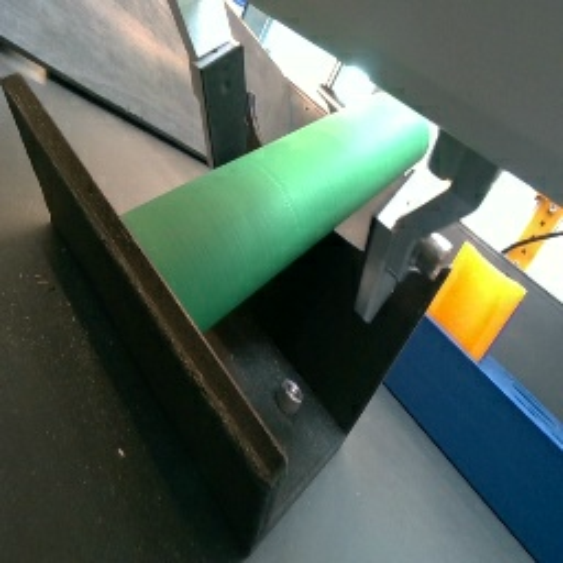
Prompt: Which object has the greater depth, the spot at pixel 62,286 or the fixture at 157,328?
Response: The spot at pixel 62,286

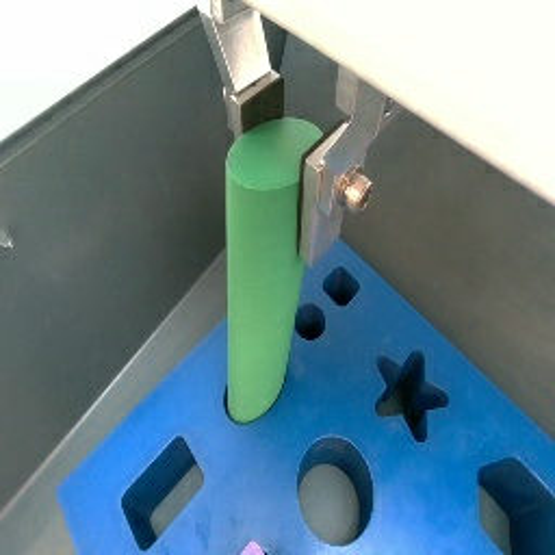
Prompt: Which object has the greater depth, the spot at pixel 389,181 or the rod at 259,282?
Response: The spot at pixel 389,181

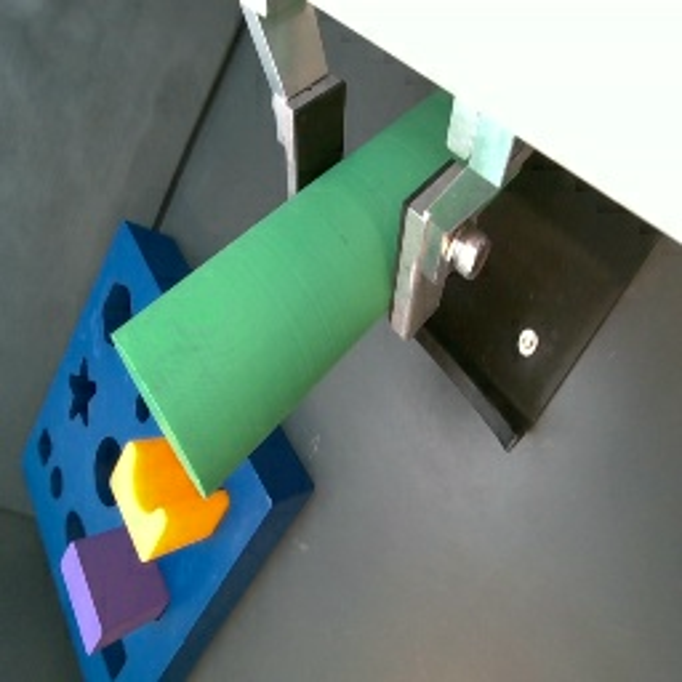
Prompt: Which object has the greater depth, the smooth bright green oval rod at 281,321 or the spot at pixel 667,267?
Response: The spot at pixel 667,267

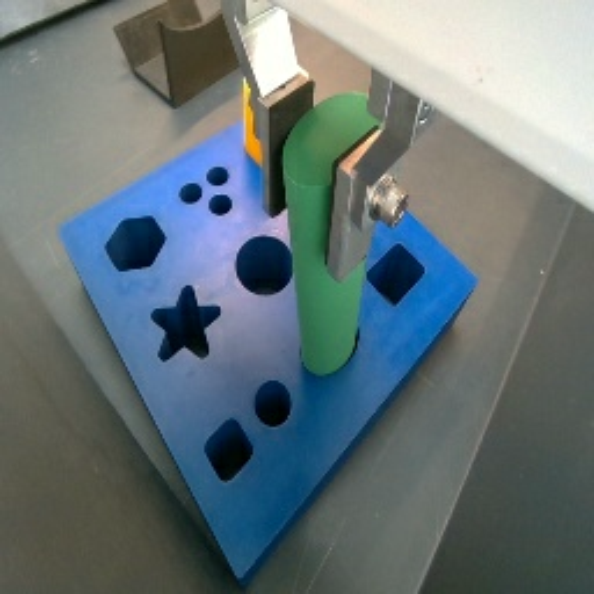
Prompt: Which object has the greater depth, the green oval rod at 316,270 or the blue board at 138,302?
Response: The blue board

